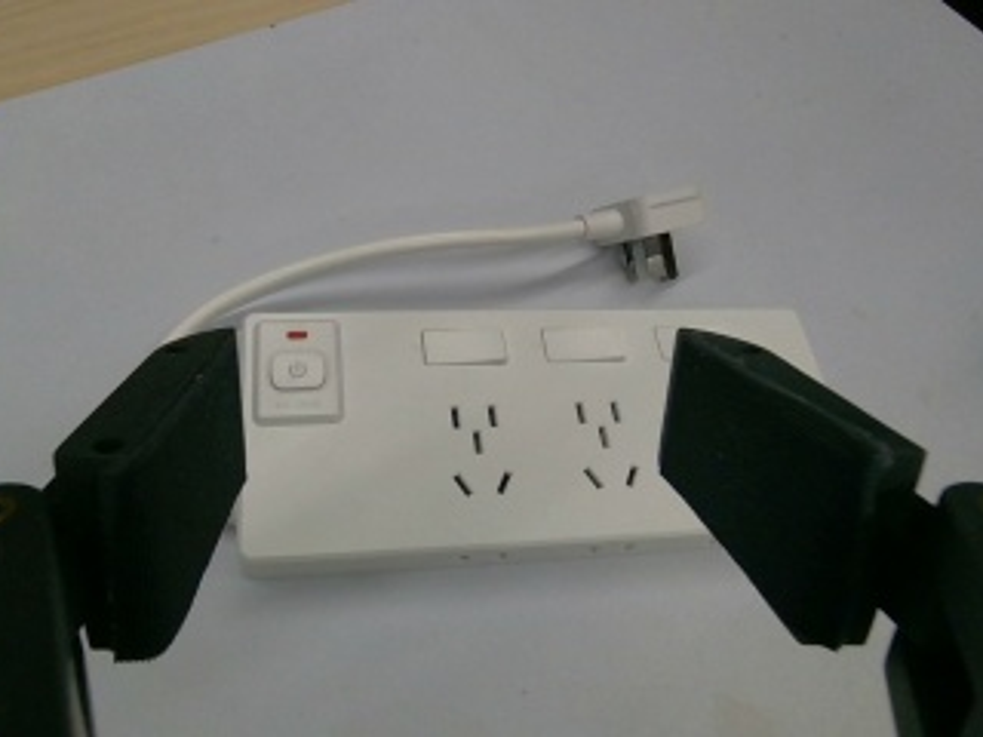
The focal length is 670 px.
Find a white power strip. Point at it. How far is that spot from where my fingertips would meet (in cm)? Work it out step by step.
Where the fingertips would meet: at (471, 380), depth ≈ 11.2 cm
White power strip: at (453, 428), depth ≈ 22.1 cm
Ahead = object depth − fingertip depth = 22.1 − 11.2 = 10.9 cm
Right of the fingertips ≈ 0.4 cm
Down from the fingertips ≈ 1.8 cm
Distance = √(ahead² + right² + down²) = √(10.9² + 0.4² + 1.8²) = 11.1 cm
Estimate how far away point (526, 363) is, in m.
0.235
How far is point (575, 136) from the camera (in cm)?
32.4
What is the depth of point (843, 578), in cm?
7.6
